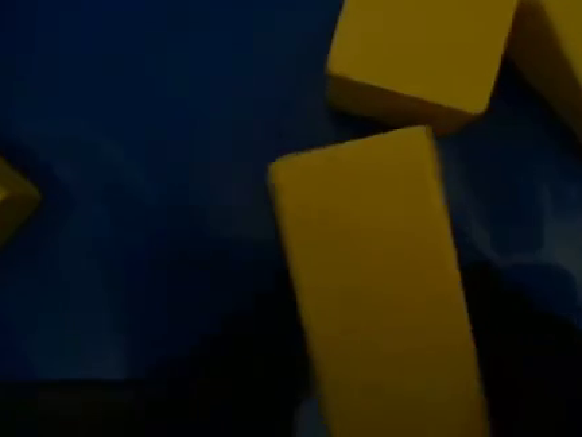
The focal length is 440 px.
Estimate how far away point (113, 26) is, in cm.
9.8
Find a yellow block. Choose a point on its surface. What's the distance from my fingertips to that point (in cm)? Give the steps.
Where the fingertips would meet: pixel (383, 290), depth ≈ 11.0 cm
Yellow block: pixel (361, 211), depth ≈ 7.2 cm
Ahead = object depth − fingertip depth = 7.2 − 11.0 = -3.8 cm
Right of the fingertips ≈ -0.7 cm
Down from the fingertips ≈ -2.0 cm
Total distance = √(ahead² + right² + down²) = √((-3.8)² + (-0.7)² + (-2.0)²) = 4.4 cm
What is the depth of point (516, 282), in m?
0.10
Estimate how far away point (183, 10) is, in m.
0.10
